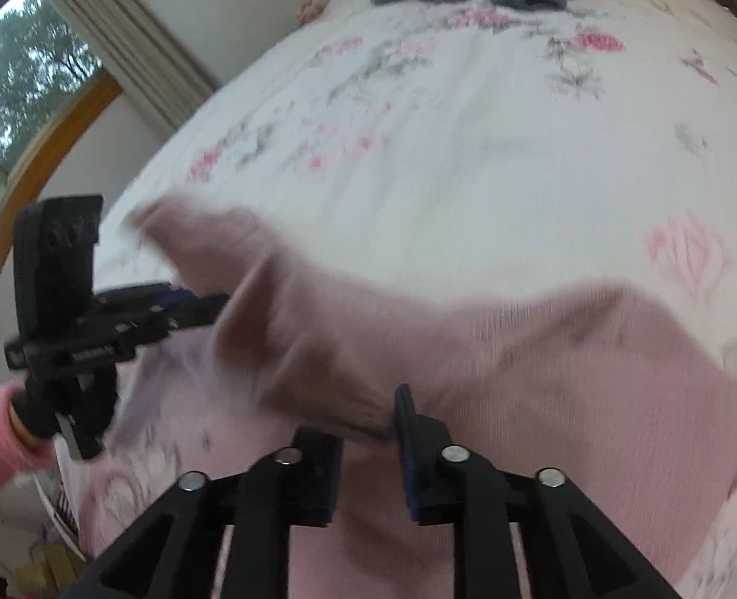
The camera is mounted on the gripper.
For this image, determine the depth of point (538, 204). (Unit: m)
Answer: 0.204 m
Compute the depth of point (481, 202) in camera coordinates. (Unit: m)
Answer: 0.229 m
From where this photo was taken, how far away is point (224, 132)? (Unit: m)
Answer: 0.540 m
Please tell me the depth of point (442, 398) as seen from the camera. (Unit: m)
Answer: 0.149 m
